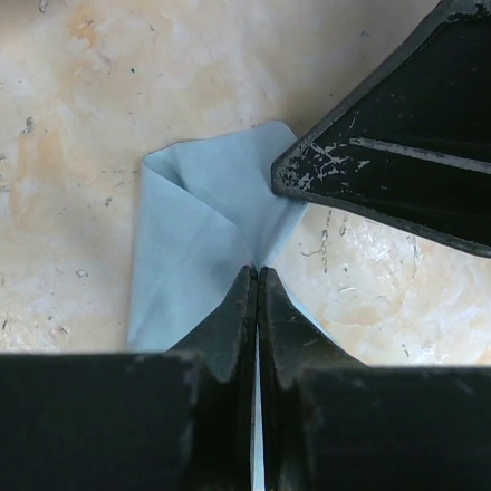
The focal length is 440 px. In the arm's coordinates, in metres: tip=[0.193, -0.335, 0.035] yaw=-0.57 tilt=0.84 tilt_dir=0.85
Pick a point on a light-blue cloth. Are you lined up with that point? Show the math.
Light-blue cloth: pixel (212, 220)
Spot straight below the gripper: (250, 270)
Gap right in the image ≈ -0.015 m
Gap up in the image ≈ 0.020 m
Image right, in the arm's axes = (cos(yaw), sin(yaw)) = (cos(-0.57), sin(-0.57)) = (0.842, -0.540)
Image up, in the arm's axes = (-sin(yaw), cos(yaw)) = (0.540, 0.842)
Move = gap right × image right + gap up × image up = -0.015 × (0.842, -0.540) + 0.020 × (0.540, 0.842) = (-0.002, 0.025) m
Goal = tip + move = (0.193, -0.335) + (-0.002, 0.025) = (0.191, -0.310) m
Distance to move = √((-0.002)² + 0.025²) = 0.025 m
Lined up (within 0.02 m)? 0.025 ≥ 0.02, so no
